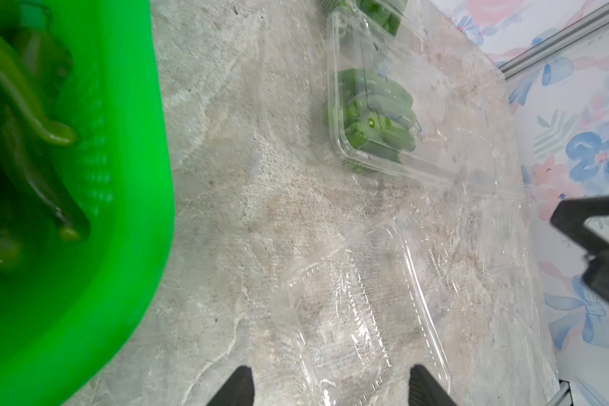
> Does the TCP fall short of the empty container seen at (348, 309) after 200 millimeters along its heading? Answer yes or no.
no
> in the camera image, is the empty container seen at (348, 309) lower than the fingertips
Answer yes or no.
no
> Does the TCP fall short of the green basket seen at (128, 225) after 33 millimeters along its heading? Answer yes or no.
no
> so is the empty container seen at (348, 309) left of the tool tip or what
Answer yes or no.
no
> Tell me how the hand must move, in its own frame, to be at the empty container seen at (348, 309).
16 millimeters right, 102 millimeters down and 136 millimeters forward
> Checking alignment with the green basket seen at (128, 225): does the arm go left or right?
left
